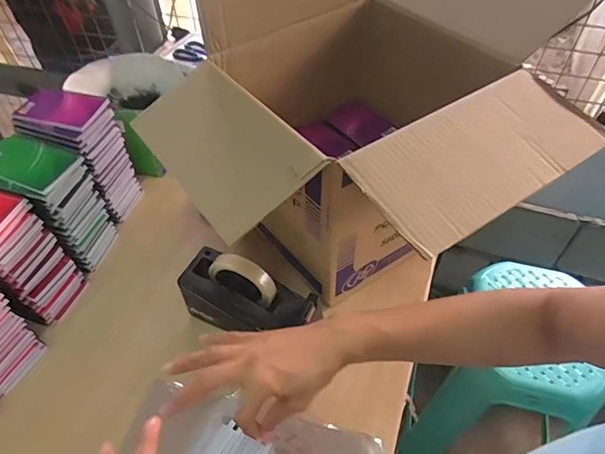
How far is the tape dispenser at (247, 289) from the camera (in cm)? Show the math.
Endpoints: (190, 263), (314, 320)
Actual span ~ 20.6 cm
Span in pixels = sqrt((314 - 190)**2 + (320 - 263)**2) = 136 px
Focal length ~ 450 px
Depth = focal length * actual span / span in pixels = 450 * 20.6 / 136 = 68.2 cm
